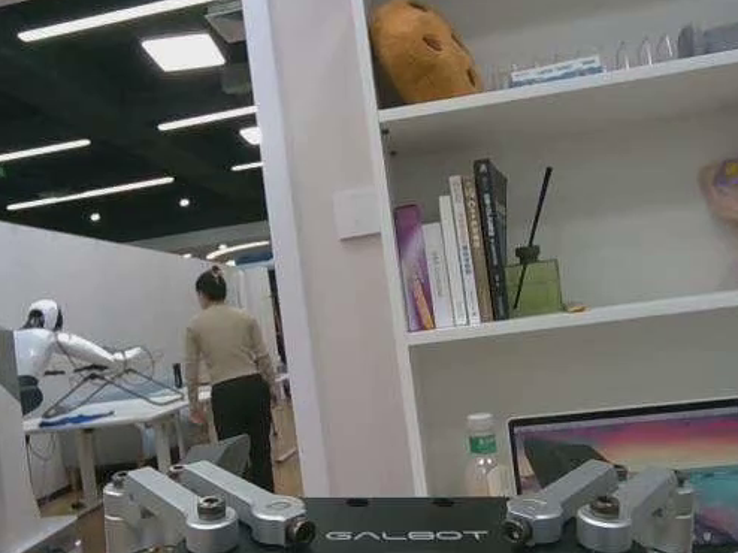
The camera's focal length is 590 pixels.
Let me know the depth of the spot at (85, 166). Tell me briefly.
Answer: Seen from the camera, the spot at (85, 166) lies at a depth of 5387 millimeters.
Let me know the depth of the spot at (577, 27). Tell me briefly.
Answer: Seen from the camera, the spot at (577, 27) lies at a depth of 1107 millimeters.
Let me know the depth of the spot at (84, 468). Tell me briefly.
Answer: Seen from the camera, the spot at (84, 468) lies at a depth of 3741 millimeters.
